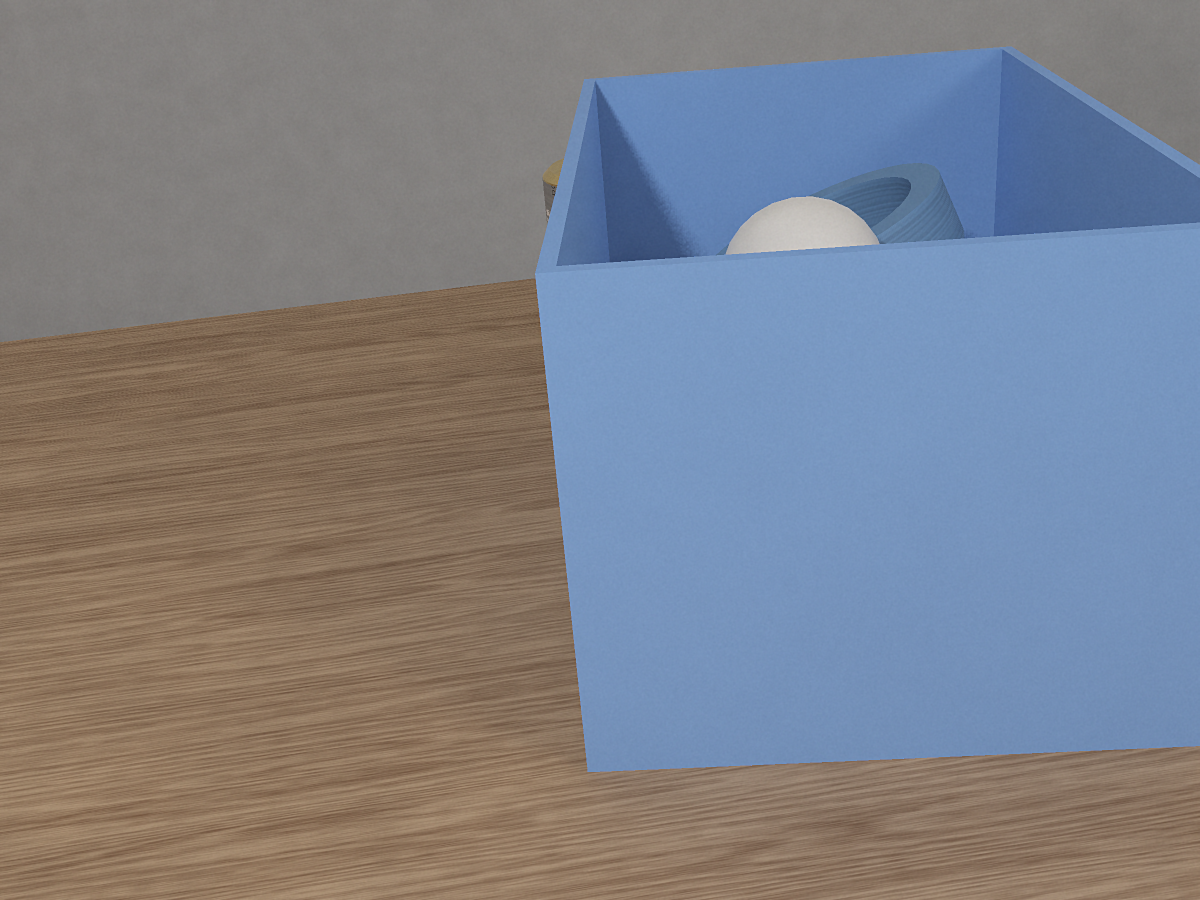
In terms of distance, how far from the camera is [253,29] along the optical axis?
2711 millimetres

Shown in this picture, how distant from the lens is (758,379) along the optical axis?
37.4 cm

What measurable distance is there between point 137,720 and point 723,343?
0.26 metres

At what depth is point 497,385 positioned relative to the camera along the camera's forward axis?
746 mm

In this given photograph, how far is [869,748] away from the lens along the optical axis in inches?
16.81

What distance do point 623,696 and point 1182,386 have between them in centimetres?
18.9

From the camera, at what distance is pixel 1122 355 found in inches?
14.46

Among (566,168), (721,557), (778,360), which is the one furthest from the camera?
(566,168)

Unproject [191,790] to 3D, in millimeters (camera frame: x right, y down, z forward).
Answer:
(-136, 113, 443)

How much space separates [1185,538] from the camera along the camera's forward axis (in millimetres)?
391

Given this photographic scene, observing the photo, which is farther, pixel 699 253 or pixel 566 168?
pixel 699 253

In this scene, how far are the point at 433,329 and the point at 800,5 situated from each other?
2.12m

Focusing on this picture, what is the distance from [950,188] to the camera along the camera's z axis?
64.5cm

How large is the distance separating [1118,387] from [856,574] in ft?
0.30

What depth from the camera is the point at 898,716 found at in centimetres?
42.1

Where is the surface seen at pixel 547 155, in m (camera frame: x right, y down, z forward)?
(-0.112, -0.627, 2.837)

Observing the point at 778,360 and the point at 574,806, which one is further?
the point at 574,806

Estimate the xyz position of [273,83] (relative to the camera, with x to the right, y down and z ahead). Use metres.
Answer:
(-0.676, -0.759, 2.757)

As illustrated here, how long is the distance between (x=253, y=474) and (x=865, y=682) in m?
0.36

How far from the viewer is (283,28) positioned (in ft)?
8.90

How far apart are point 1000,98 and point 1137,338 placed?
11.63 inches

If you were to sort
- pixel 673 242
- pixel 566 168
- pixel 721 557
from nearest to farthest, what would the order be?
1. pixel 721 557
2. pixel 566 168
3. pixel 673 242

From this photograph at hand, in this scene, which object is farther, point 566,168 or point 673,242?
point 673,242
